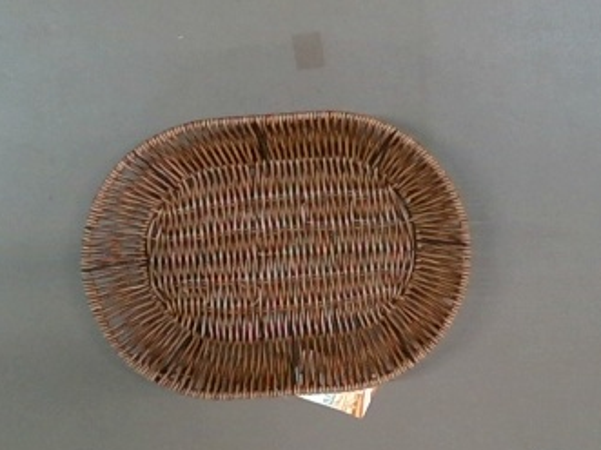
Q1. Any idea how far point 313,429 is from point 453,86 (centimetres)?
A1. 31.4 cm.

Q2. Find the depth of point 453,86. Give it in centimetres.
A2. 56.4 cm.

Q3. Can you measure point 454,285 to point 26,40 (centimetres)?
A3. 39.3 cm.

